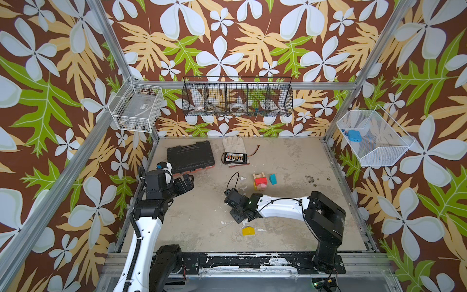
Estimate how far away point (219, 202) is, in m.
0.935
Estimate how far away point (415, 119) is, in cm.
64.9
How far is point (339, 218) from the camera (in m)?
0.491
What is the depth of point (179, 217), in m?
0.888
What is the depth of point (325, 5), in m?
0.696
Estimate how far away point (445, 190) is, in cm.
55.2
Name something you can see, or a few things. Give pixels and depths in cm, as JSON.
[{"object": "yellow rounded wood block", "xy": [246, 231], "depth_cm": 83.7}, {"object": "black wire basket", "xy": [206, 96], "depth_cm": 98.4}, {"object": "black charging board yellow connectors", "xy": [227, 157], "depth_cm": 108.3}, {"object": "blue object in basket", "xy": [354, 135], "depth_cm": 87.0}, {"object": "aluminium frame post", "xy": [96, 6], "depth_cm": 68.3}, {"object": "black base rail", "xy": [304, 263], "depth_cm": 76.0}]
